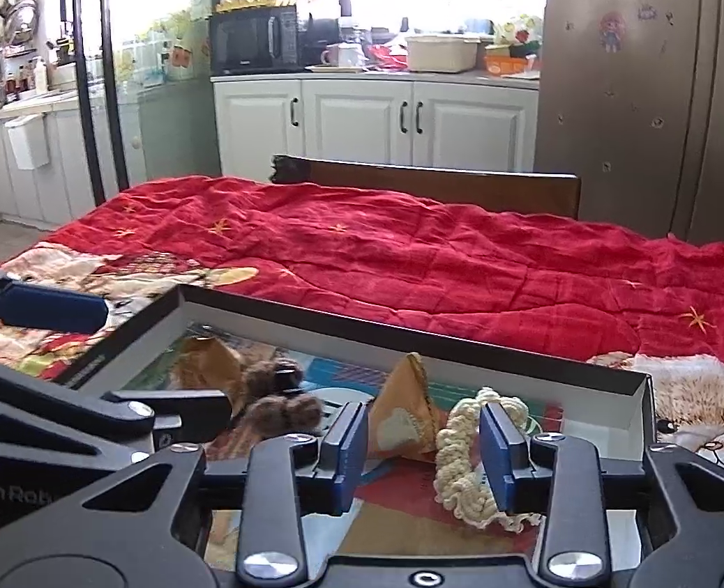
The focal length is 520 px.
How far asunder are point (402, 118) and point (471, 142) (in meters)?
0.26

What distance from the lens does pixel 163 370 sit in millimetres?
332

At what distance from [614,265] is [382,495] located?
32.6 cm

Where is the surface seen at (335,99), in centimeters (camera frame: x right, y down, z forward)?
(-10.8, -71.5, 182.4)

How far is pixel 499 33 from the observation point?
1690 mm

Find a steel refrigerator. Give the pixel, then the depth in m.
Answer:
[707, 58], 0.950 m

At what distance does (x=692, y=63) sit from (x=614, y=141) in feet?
0.97

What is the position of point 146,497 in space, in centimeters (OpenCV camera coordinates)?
(-3.8, 3.5, 8.0)

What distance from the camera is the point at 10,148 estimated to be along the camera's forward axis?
2.64 m

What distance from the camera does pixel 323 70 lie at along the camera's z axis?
180.4 cm

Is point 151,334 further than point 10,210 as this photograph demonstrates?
No

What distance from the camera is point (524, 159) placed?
1624mm

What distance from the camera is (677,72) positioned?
1.00m

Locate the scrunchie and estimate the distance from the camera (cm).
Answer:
(460, 455), 22.3 cm

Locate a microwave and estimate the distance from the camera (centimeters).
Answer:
[254, 37], 187.6 centimeters

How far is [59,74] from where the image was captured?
2.96 m

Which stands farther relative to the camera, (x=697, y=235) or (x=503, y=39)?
(x=503, y=39)

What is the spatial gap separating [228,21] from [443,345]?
81.52 inches

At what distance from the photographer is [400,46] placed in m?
1.85

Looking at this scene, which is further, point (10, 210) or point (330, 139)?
point (10, 210)
